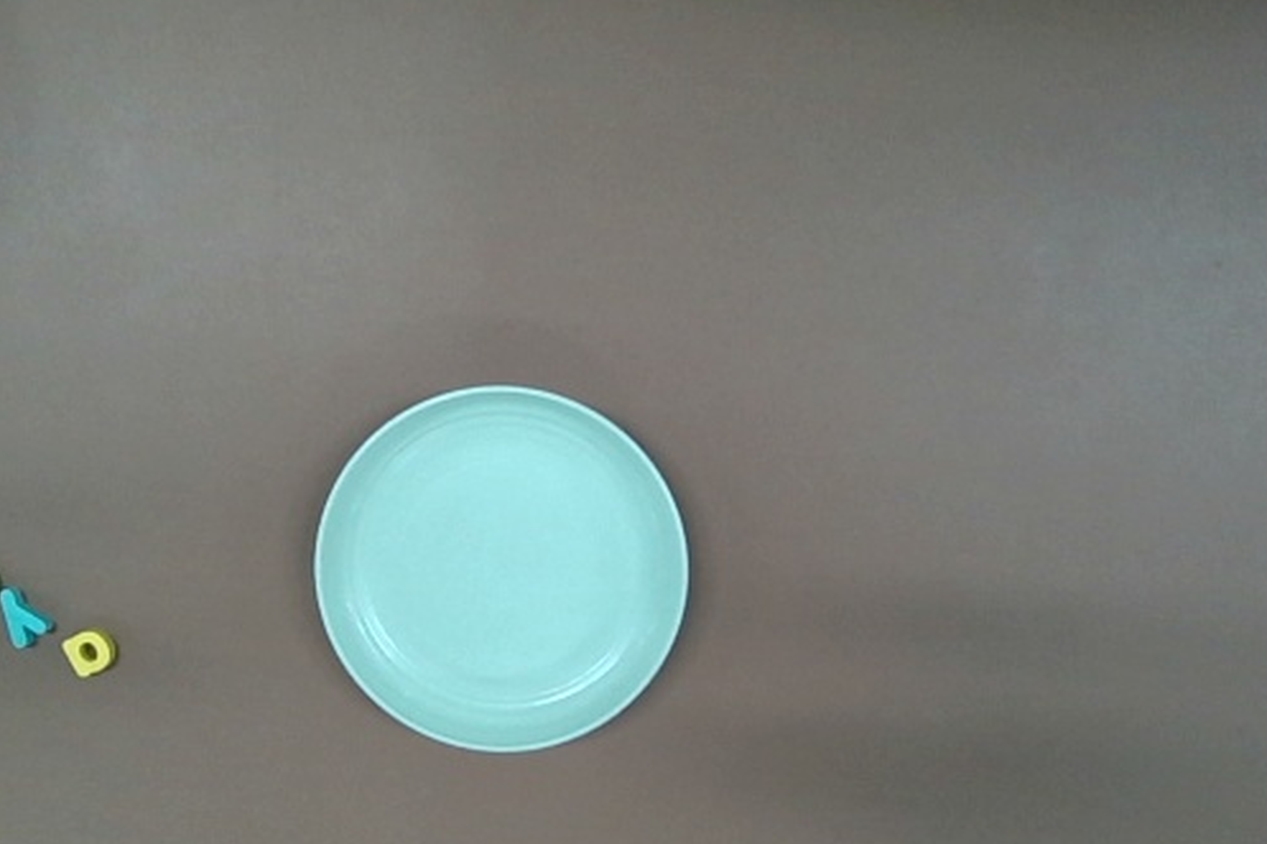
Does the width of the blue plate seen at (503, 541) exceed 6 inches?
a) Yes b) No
a) Yes
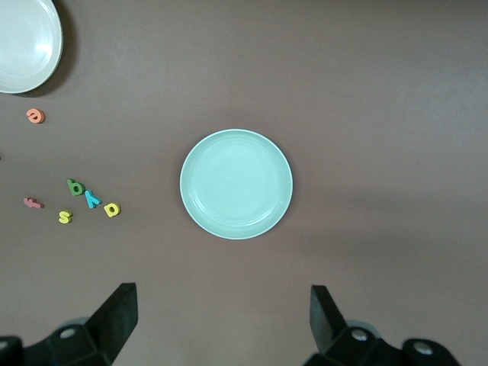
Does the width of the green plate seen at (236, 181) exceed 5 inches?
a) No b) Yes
b) Yes
